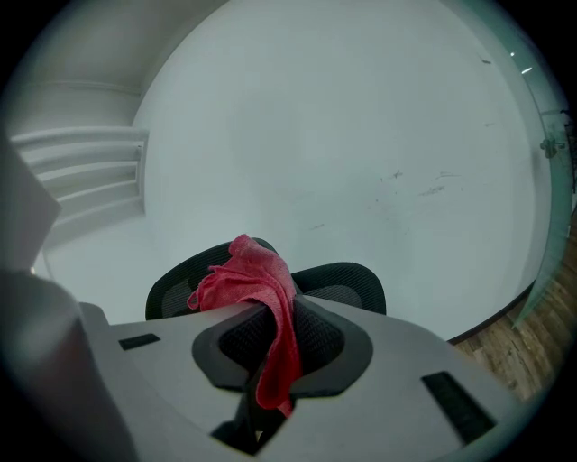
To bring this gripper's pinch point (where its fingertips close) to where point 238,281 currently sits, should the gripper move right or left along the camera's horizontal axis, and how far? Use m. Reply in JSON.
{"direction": "left", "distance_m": 0.038}

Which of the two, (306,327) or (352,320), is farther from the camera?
(306,327)

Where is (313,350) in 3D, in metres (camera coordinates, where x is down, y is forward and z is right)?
(0.086, 0.077, 0.018)

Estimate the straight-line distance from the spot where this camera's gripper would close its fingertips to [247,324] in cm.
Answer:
4.0

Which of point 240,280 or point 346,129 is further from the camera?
point 346,129

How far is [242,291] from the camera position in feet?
0.366

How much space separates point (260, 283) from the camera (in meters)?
0.113

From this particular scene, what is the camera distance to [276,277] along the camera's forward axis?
0.373ft

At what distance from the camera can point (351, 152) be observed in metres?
0.344

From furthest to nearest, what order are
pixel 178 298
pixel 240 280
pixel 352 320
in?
pixel 178 298 > pixel 240 280 > pixel 352 320

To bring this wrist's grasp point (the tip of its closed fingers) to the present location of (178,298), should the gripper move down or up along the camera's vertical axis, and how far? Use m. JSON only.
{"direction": "down", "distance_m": 0.079}

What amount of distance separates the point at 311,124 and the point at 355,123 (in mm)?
131

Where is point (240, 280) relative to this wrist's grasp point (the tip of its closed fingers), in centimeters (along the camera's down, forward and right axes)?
(-0.7, 0.8, -3.6)

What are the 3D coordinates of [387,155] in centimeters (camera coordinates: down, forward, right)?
(-21.1, 31.4, 28.5)

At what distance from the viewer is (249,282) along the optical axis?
11.4 centimetres

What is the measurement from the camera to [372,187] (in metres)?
0.353

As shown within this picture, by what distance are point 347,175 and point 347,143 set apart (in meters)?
0.096

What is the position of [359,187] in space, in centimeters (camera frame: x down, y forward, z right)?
(-12.2, 36.5, 20.9)

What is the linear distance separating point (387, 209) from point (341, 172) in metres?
0.179

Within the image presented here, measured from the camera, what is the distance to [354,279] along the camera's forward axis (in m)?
0.222

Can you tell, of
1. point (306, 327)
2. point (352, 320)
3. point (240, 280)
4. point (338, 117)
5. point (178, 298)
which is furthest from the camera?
point (338, 117)

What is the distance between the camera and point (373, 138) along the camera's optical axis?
312mm

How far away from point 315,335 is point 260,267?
7.1 cm

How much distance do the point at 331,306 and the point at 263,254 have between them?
0.235 ft

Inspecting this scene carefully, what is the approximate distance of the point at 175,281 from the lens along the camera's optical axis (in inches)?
7.99

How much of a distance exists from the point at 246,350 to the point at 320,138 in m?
0.467

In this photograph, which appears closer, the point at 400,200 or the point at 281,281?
the point at 281,281
